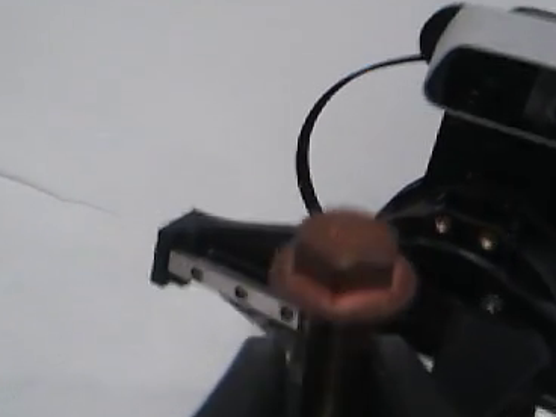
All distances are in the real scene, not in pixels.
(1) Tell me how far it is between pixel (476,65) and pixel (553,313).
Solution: roughly 0.064 m
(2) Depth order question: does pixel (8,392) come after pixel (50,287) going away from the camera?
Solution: no
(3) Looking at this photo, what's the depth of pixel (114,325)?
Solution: roughly 0.633 m
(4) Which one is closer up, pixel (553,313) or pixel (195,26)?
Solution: pixel (553,313)
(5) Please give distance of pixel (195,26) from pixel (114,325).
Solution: roughly 0.264 m
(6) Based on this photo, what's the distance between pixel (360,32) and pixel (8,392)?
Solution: roughly 0.393 m
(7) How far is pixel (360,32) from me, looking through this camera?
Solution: roughly 0.635 m
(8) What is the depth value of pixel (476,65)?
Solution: roughly 0.178 m
